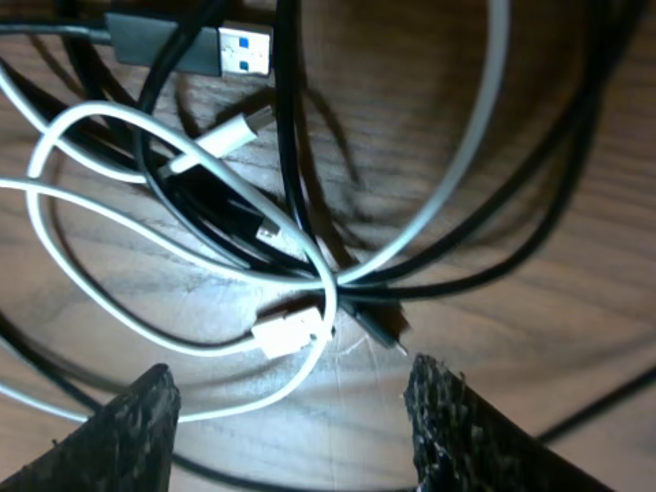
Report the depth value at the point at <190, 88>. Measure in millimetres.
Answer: Maybe 115 millimetres.
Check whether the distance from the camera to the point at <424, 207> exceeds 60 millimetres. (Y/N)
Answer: Y
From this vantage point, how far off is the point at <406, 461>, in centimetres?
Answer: Depth: 18.0 centimetres.
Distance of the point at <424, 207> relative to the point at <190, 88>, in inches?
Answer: Looks like 2.8 inches.
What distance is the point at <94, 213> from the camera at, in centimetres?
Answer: I'd estimate 13.5 centimetres.
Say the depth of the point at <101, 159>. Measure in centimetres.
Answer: I'd estimate 11.8 centimetres.
